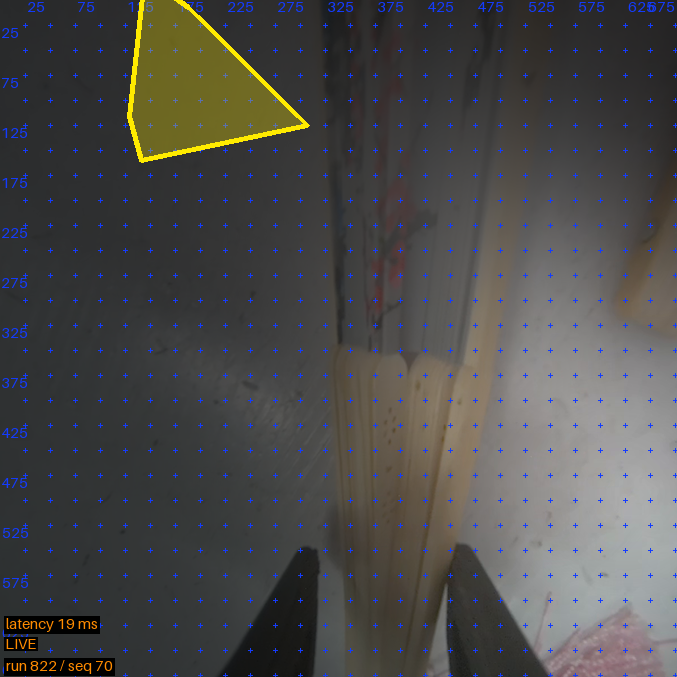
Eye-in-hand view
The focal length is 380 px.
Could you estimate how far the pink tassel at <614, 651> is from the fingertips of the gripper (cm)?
About 8.3 cm
